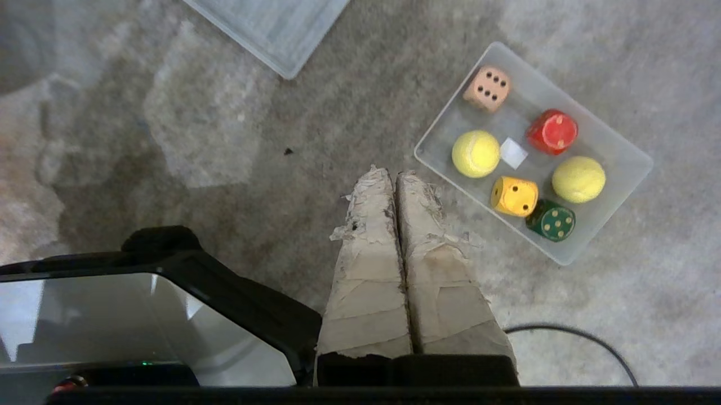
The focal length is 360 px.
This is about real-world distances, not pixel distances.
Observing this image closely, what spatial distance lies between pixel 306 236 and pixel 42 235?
45.3 centimetres

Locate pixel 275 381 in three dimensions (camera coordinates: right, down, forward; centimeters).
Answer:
(-8.7, 18.0, 36.9)

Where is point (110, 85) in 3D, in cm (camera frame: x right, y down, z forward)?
(-39.2, -18.9, 56.4)

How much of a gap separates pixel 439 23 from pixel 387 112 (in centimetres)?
14.6

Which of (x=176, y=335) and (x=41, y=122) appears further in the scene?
(x=41, y=122)

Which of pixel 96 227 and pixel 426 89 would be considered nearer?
pixel 426 89

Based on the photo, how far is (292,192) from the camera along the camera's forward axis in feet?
1.869

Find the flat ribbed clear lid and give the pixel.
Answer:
(270, 26)

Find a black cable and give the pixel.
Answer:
(569,331)

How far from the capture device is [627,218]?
543 mm

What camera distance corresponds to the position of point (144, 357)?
34.9 cm

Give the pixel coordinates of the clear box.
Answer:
(629, 153)

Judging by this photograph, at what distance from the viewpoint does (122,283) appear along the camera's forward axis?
33.5 cm

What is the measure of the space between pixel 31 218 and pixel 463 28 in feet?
2.493

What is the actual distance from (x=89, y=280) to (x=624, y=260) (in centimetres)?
69.7

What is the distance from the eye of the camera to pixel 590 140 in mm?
483

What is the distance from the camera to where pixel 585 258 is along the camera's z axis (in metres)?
0.556

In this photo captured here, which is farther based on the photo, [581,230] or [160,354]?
[581,230]

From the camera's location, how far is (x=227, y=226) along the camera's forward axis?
1.921 ft

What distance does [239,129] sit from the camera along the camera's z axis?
561 mm
